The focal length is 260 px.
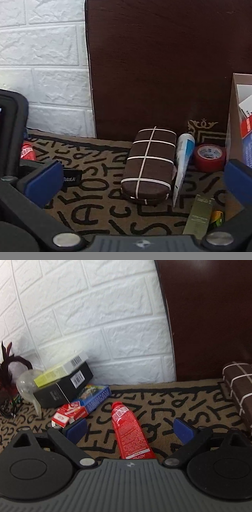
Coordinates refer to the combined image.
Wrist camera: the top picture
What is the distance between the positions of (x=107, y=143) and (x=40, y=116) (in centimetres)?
15.8

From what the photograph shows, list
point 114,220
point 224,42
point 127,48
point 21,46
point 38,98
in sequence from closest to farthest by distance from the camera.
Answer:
point 114,220 → point 224,42 → point 127,48 → point 21,46 → point 38,98

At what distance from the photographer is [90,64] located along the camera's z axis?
0.391 m

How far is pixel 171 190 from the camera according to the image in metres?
0.304

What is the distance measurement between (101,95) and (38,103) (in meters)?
0.140

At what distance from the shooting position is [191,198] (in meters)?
0.298

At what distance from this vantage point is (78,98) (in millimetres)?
443

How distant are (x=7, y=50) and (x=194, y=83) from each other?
33.7 cm

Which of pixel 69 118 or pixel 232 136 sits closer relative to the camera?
pixel 232 136

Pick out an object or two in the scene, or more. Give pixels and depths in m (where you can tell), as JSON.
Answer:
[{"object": "white tube", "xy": [184, 159], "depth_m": 0.317}, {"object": "cardboard box", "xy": [233, 123]}]

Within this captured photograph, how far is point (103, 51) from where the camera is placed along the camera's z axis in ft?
1.232

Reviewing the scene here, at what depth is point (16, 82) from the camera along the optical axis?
46.2cm

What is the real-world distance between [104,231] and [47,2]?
34.7 centimetres

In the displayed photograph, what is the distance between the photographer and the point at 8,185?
8.7 cm

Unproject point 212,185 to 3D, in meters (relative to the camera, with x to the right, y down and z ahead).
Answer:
(0.109, 0.077, 0.314)

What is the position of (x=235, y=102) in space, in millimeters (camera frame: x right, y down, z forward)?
(123, -25, 273)

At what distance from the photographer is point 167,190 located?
0.285 m
